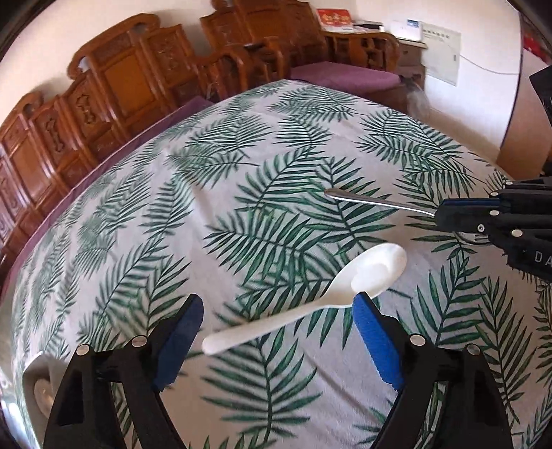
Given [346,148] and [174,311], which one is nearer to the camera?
[174,311]

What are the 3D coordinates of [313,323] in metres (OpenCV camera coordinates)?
(0.025, 0.066, 0.135)

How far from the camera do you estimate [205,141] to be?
330mm

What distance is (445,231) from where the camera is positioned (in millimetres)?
154

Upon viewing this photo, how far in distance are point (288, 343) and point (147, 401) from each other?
0.341ft

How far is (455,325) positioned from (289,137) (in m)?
0.282

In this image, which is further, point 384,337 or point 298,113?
point 298,113

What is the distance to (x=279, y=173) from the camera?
0.781ft

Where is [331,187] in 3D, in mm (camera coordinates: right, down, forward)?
(54, -37, 209)

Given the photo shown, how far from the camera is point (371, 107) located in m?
0.319

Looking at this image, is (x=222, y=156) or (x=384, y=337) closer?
(x=384, y=337)

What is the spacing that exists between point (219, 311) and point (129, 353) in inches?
3.73

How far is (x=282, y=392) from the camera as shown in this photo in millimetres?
108

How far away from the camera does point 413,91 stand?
106.1cm

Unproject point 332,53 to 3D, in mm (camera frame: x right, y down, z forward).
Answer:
(336, -1053, 1015)

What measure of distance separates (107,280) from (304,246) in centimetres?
21.8

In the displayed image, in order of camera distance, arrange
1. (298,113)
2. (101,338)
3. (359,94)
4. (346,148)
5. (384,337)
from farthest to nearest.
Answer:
(359,94) > (298,113) > (346,148) > (101,338) > (384,337)

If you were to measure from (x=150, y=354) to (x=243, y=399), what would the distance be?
0.084 m

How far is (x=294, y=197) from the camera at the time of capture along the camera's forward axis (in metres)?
0.208

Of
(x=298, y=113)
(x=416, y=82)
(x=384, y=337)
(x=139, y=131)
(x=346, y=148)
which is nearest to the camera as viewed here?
(x=384, y=337)

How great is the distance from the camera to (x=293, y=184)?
222mm

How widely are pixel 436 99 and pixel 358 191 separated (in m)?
1.616

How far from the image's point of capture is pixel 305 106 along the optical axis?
0.350 metres
